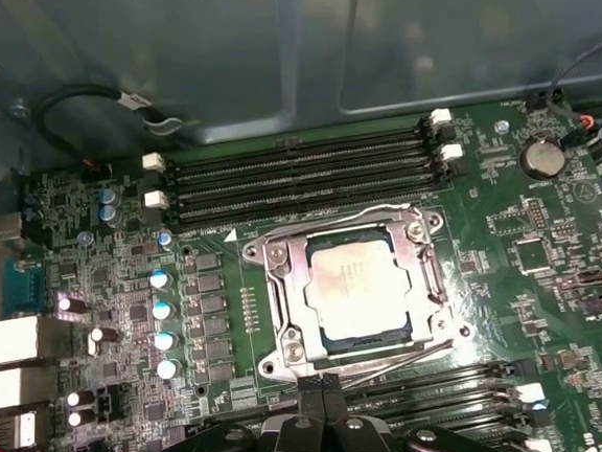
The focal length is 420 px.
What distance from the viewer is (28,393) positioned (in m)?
0.16

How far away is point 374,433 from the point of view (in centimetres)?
10.5

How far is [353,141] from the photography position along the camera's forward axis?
222mm

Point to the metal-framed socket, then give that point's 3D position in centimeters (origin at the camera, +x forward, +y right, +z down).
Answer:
(278, 291), at (19.7, -1.1, 3.1)

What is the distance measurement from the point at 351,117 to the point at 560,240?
0.12 metres

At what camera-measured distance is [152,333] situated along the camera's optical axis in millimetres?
194

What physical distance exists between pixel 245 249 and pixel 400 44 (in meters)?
0.12

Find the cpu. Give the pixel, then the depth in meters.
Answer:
(359, 280), 0.195 meters

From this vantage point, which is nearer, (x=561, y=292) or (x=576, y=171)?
(x=561, y=292)

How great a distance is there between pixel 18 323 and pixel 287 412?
0.391 ft

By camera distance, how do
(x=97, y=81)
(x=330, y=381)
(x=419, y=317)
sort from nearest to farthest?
(x=330, y=381), (x=97, y=81), (x=419, y=317)

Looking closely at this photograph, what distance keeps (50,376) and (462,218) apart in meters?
0.21

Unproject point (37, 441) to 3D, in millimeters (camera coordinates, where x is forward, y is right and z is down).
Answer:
(167, -109, 89)

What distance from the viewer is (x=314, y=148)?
0.22m

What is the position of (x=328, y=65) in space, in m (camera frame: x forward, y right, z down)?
(0.184, 0.012, -0.071)

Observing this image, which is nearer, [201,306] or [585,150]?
[201,306]

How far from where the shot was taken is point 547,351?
19.5 cm

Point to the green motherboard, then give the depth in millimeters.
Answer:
(505, 239), 211 millimeters

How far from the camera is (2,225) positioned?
18.2 cm

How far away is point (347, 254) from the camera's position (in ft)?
0.65
